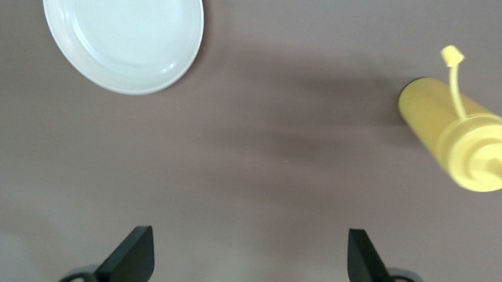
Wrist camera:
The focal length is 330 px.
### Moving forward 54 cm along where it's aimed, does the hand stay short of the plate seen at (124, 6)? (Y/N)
N.

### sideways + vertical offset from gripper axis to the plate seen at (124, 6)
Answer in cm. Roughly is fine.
Left 18 cm, up 17 cm.

